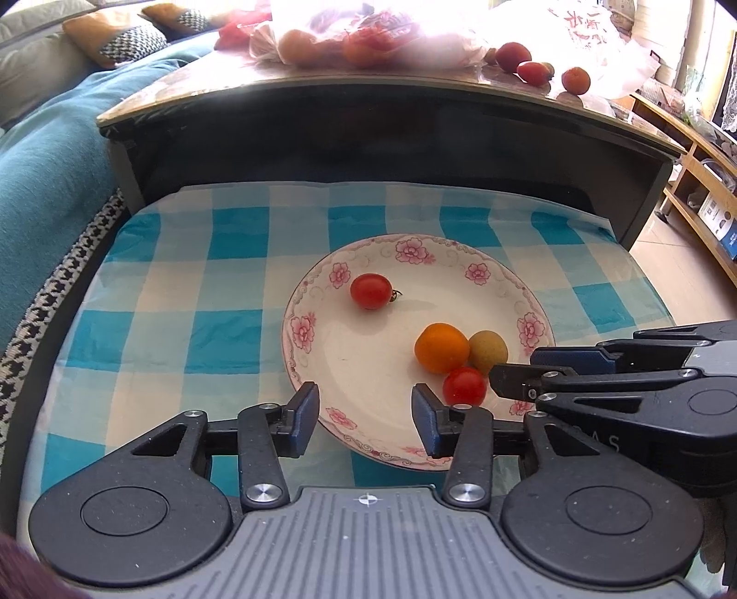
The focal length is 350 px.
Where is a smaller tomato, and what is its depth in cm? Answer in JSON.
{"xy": [372, 292], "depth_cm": 23.8}
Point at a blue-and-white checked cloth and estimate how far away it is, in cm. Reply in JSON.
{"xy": [178, 325], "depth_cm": 23.6}
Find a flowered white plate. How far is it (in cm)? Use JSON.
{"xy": [357, 354], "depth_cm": 22.9}
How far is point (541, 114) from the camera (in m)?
0.247
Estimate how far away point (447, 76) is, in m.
0.232
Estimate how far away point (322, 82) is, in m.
0.213
